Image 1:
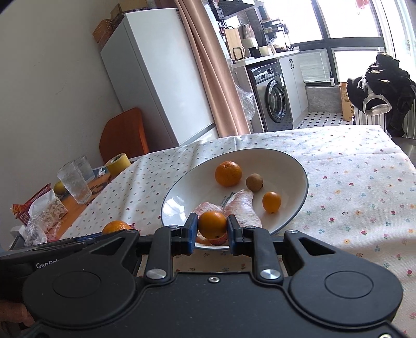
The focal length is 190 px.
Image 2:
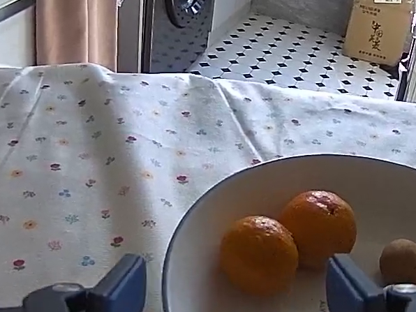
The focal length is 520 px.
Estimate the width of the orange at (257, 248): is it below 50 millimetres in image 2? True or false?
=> True
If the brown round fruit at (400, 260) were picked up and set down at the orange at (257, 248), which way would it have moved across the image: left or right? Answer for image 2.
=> Left
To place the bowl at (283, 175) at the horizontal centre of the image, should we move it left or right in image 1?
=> Left
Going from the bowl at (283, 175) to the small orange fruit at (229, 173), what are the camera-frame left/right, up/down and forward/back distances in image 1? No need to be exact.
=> 77 millimetres left, 3 millimetres up and 34 millimetres forward
